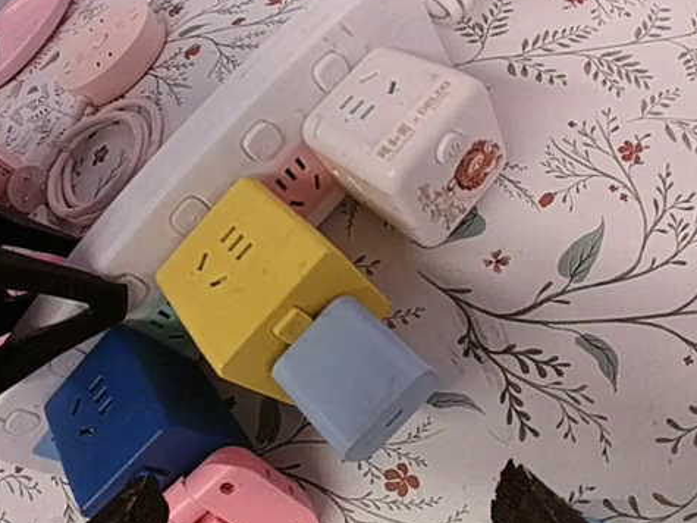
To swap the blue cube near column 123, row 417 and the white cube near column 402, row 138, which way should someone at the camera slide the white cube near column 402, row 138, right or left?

Left

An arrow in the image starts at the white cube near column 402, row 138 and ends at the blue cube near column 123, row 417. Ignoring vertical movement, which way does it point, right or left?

Left

